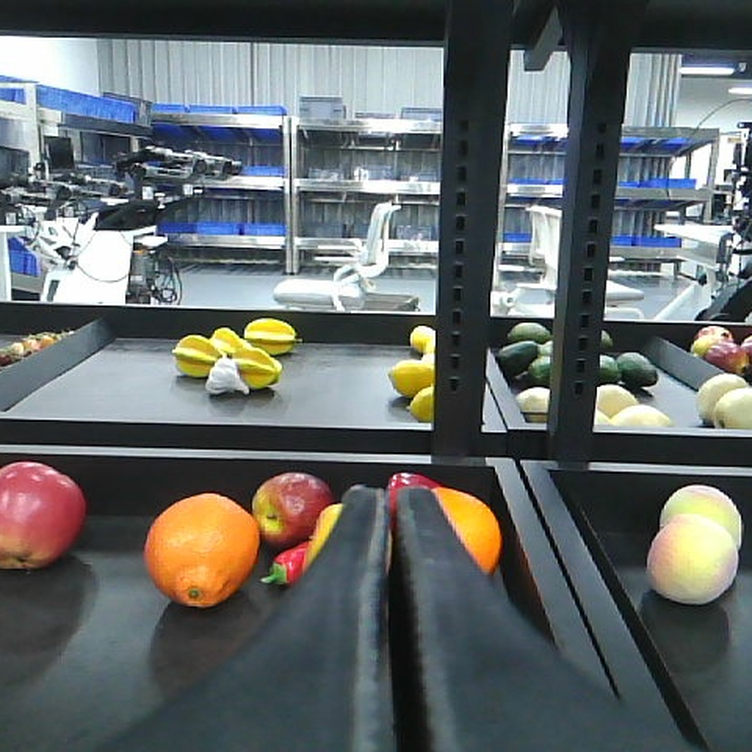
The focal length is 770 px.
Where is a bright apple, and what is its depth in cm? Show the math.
Pixel: (28, 513)
Edges: (28, 462), (28, 567)
Size in pixels = 567 - 462 = 105 px
True size ≈ 9.3 cm
Distance = focal length · true size / size in pixels = 770 · 9.3 / 105 = 68.2 cm
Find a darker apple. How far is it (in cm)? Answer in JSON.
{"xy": [290, 500], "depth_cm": 73.4}
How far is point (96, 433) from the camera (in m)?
0.91
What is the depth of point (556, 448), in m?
0.83
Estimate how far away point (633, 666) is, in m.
0.49
